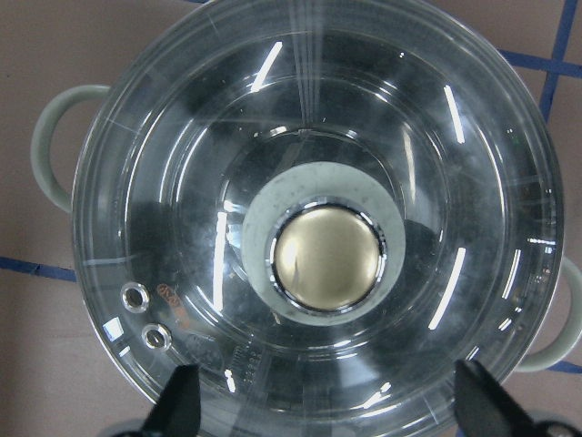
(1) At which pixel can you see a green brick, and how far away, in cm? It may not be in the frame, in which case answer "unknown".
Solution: unknown
(2) Camera-to-point (230, 191) range? Tell me briefly.
Solution: From the lens, point (230, 191) is about 29.4 cm away.
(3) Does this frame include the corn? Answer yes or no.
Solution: No
(4) Is a metallic knob in the frame? Answer yes or no.
Solution: Yes
(5) Tell me the distance from the camera to point (434, 146). Tell me briefly.
Solution: Along the camera's viewing axis, point (434, 146) is 25.8 cm out.
